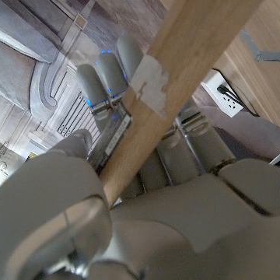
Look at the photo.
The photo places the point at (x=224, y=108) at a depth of 22in.
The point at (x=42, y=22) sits 17in from the camera.
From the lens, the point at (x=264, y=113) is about 18in away.
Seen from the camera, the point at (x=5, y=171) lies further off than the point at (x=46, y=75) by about 3in.
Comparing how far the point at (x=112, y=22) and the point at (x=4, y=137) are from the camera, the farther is the point at (x=4, y=137).
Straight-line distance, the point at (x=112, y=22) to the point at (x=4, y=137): 20in.
